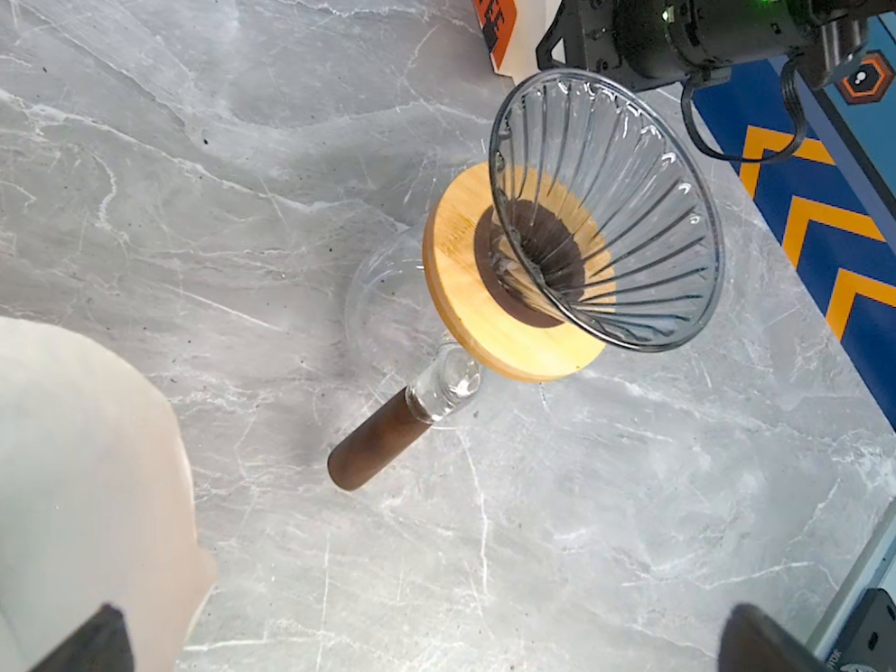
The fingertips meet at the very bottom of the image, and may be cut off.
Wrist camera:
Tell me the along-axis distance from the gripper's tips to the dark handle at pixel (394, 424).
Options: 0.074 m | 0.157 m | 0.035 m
0.157 m
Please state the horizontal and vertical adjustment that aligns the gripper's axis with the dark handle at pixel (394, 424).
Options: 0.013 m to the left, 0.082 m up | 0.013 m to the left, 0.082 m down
0.013 m to the left, 0.082 m down
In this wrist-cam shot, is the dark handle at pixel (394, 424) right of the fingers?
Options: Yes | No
No
